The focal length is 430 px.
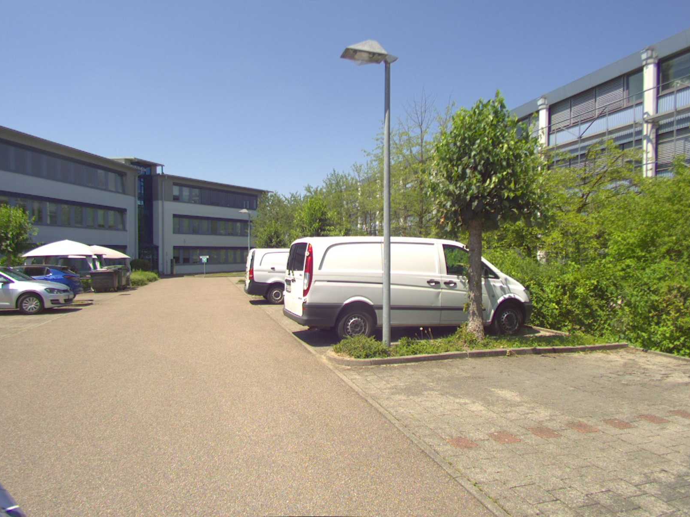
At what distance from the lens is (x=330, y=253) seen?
7.38 m

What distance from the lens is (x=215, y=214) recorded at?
4757cm

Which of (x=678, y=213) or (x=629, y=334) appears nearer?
(x=629, y=334)

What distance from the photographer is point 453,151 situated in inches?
275

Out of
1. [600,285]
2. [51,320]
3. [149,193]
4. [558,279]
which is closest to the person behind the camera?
[600,285]

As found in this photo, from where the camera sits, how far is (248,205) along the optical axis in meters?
52.1

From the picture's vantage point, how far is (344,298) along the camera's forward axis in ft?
24.0

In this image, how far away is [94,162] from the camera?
3355 centimetres

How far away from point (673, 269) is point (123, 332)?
10.3m

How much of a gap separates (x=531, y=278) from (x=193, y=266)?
41259mm

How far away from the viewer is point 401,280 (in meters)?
7.73

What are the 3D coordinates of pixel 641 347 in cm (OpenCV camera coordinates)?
(479, 141, 733)

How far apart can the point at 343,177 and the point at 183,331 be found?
101 ft

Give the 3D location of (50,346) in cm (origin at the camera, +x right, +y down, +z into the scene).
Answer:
(-533, 155, 745)

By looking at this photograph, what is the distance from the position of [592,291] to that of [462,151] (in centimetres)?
374

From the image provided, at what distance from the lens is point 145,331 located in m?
8.96

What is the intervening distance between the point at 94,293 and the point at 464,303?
64.0 feet

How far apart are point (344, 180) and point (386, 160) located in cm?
3288

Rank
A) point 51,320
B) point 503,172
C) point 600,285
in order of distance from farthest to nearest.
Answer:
point 51,320
point 600,285
point 503,172

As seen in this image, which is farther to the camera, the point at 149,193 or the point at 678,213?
the point at 149,193

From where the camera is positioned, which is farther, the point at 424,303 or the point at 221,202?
the point at 221,202

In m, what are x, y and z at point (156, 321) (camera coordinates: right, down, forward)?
(-4.85, 1.58, 10.75)

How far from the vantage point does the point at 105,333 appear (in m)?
9.00
